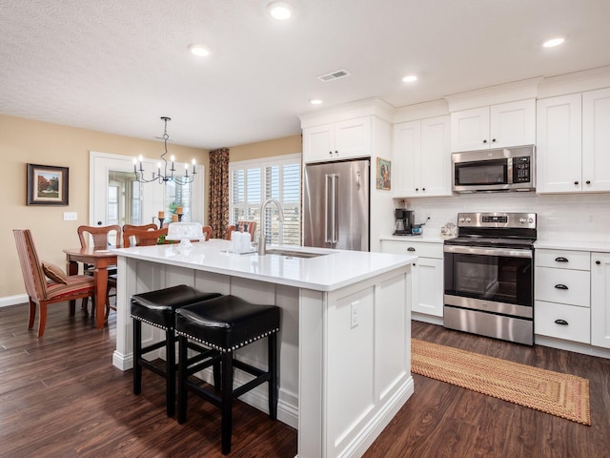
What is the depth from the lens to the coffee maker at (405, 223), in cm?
422.7
